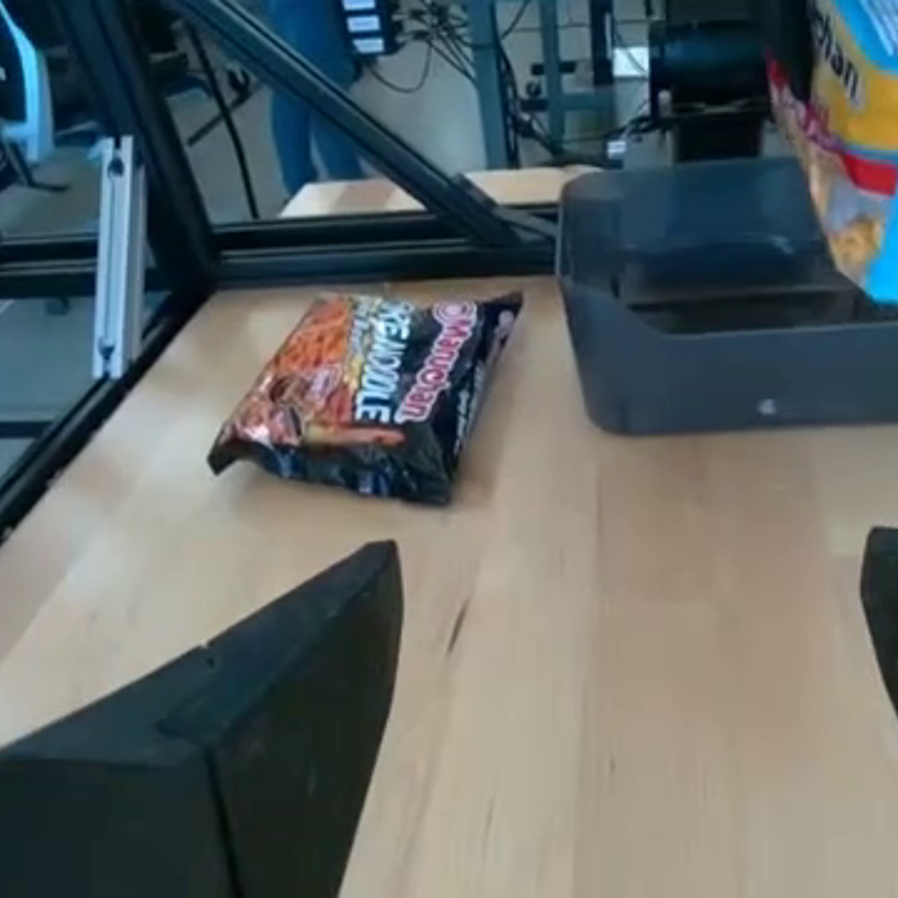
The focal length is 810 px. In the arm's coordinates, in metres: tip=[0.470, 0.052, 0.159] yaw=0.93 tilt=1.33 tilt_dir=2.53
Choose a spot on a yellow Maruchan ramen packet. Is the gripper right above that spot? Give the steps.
Yellow Maruchan ramen packet: at (884, 125)
Spot straight below the gripper: below the image
Gap right in the image ≈ 0.105 m
Gap up in the image ≈ 0.204 m
Image right, in the arm's axes = (cos(yaw), sin(yaw)) = (cos(0.93), sin(0.93)) = (0.598, 0.802)
Image up, in the arm's axes = (-sin(yaw), cos(yaw)) = (-0.802, 0.598)
Move = gap right × image right + gap up × image up = 0.105 × (0.598, 0.802) + 0.204 × (-0.802, 0.598) = (-0.101, 0.206) m
Goal = tip + move = (0.470, 0.052) + (-0.101, 0.206) = (0.369, 0.258) m
Length of the move = √((-0.101)² + 0.206²) = 0.229 m
Lined up (within 0.02 m)? 0.229 ≥ 0.02, so no
